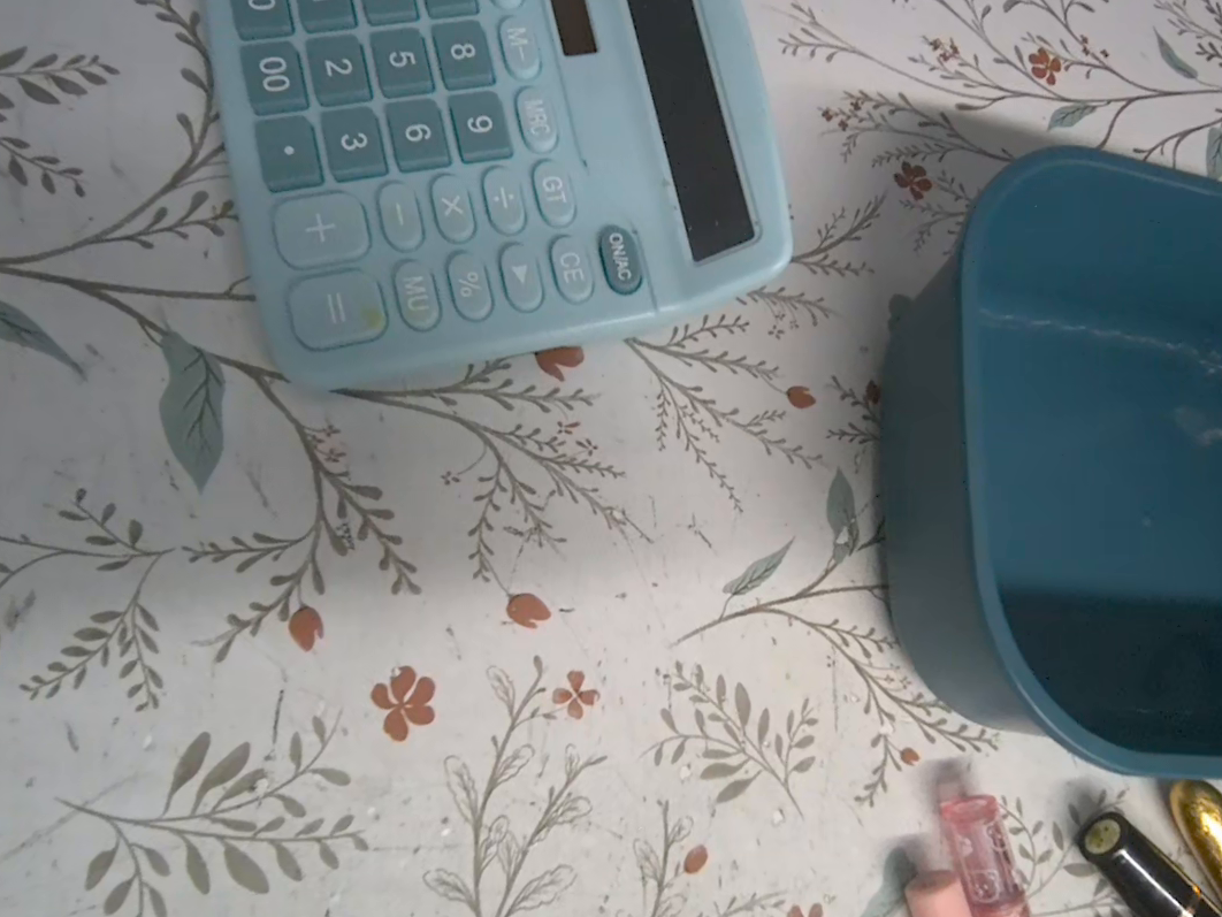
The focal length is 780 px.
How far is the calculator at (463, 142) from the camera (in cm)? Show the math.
True size ≈ 14.6 cm
Opposite edges: (232, 184), (763, 89)
Apparent size = √((763 − 232)² + (184 − 89)²) = 539 px
Depth = focal length × true size ÷ apparent size = 780 × 14.6 ÷ 539 = 21.1 cm
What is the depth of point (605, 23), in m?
0.229
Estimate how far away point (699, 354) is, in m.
0.250
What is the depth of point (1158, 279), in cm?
26.8
